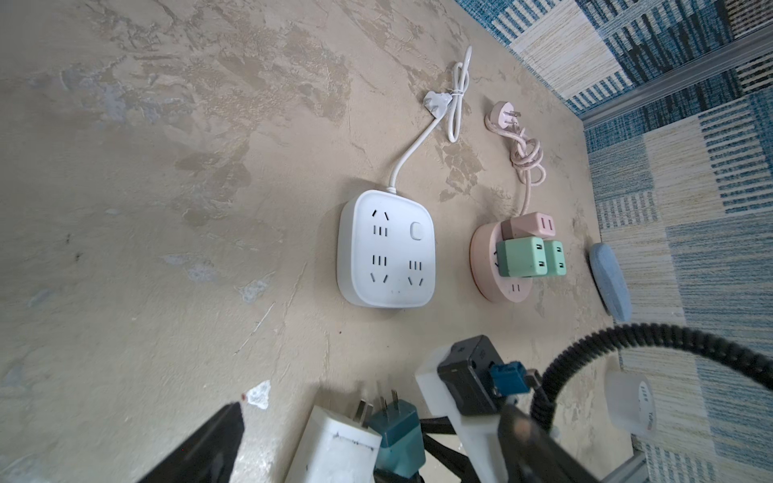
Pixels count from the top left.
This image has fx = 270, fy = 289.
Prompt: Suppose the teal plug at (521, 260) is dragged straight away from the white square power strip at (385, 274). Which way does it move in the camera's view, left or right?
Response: Right.

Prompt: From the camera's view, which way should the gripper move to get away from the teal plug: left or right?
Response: Left.

